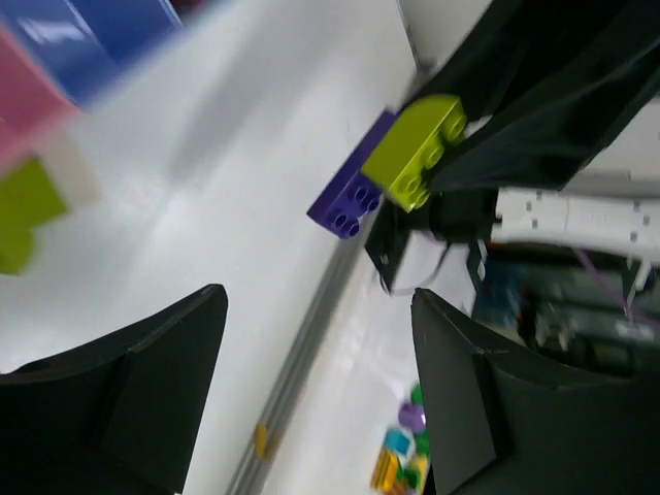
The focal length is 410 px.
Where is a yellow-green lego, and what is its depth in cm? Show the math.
Location: (429, 126)
Edges: (386, 193), (458, 98)
Span in the image = √((458 - 386)² + (193 - 98)²) = 119 px
True span ≈ 5.2 cm
Depth = focal length · true span / span in the image = 410 · 5.2 / 119 = 17.9 cm
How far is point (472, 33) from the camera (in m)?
0.19
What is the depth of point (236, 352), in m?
0.37
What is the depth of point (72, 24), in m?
0.23
